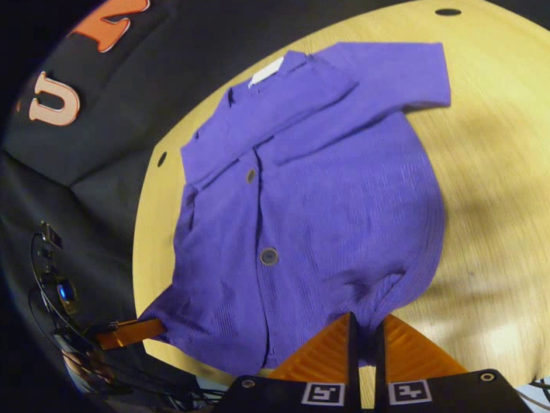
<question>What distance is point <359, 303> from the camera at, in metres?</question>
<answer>0.144</answer>
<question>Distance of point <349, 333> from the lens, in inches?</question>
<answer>4.4</answer>
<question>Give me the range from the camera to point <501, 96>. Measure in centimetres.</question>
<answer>15.5</answer>
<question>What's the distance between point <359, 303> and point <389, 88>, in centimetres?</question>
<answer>27.1</answer>
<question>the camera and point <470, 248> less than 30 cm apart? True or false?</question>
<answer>true</answer>
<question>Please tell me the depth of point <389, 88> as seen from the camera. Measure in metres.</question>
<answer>0.247</answer>
